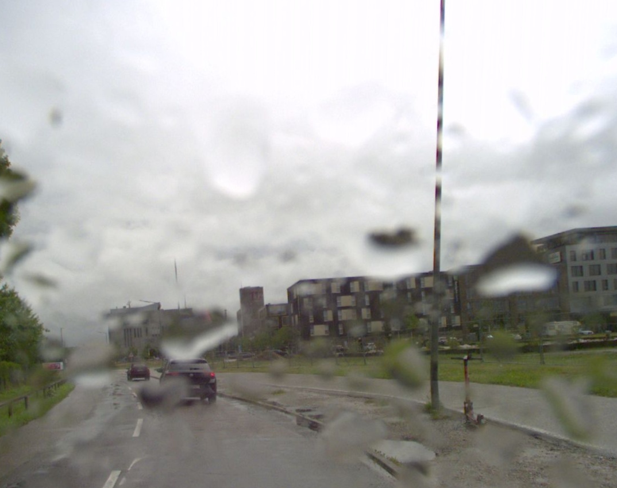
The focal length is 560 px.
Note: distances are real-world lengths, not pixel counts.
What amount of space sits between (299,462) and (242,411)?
7896 mm

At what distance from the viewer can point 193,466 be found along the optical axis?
23.1 feet

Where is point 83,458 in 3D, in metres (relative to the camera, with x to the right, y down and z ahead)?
(-3.42, 3.17, 7.63)

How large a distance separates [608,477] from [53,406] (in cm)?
1872

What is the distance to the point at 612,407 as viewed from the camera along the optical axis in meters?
10.3

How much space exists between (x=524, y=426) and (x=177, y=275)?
32275 mm

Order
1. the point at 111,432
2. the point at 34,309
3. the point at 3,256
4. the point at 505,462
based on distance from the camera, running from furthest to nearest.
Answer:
the point at 34,309
the point at 3,256
the point at 111,432
the point at 505,462

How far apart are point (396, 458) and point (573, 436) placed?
2515mm

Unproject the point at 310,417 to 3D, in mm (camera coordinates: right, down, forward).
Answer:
(5, 3928, 12571)

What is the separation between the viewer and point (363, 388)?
18.0 m

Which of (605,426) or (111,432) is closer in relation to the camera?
(605,426)

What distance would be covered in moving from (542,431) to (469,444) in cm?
113

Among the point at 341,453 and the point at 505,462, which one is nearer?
the point at 505,462

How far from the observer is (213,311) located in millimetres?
38752

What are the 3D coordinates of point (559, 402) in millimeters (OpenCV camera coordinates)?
(4775, 3097, 11540)

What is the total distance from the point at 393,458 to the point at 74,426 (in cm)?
806

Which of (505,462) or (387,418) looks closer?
(505,462)

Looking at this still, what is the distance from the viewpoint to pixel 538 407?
10.9 meters

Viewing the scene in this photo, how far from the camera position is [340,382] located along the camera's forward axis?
21950mm

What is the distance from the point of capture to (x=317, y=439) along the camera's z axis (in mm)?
9789

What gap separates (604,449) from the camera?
286 inches

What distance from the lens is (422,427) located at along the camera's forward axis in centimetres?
1015

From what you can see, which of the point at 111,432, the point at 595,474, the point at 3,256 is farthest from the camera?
the point at 3,256
